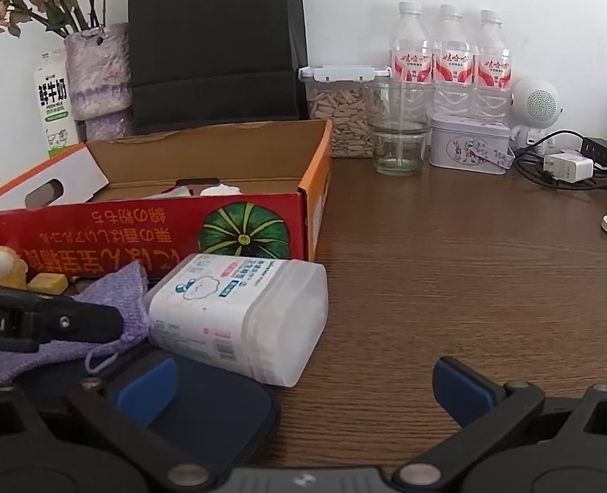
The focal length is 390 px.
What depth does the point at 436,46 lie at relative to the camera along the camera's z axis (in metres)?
0.495

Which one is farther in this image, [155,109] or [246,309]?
[155,109]

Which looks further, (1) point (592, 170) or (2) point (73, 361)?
(1) point (592, 170)

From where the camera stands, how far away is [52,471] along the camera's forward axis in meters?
0.047

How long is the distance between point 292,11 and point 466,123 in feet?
0.885

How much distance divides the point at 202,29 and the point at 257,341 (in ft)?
1.557

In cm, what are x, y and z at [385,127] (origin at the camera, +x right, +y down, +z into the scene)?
(9.6, -14.1, 44.3)

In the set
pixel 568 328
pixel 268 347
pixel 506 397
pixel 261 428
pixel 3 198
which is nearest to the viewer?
pixel 506 397

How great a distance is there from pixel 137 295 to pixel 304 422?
0.109 meters

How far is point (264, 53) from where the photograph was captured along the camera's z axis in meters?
0.471

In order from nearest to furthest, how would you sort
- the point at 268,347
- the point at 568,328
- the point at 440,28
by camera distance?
1. the point at 268,347
2. the point at 568,328
3. the point at 440,28

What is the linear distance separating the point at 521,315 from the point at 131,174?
46.6 cm

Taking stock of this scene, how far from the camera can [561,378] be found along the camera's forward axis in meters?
0.172

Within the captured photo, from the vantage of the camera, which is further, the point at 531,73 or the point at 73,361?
the point at 531,73

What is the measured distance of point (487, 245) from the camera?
11.89 inches

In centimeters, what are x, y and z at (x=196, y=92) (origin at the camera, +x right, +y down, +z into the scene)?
(-15.1, -22.0, 51.6)

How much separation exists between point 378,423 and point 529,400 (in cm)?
10.3

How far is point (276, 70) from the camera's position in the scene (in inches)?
18.92

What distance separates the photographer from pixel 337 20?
53.7 cm

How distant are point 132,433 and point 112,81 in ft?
1.996

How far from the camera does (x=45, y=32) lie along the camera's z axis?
0.593 m

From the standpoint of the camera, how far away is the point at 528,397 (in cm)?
7.6

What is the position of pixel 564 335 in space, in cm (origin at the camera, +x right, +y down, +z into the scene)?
(16.2, 5.3, 20.0)
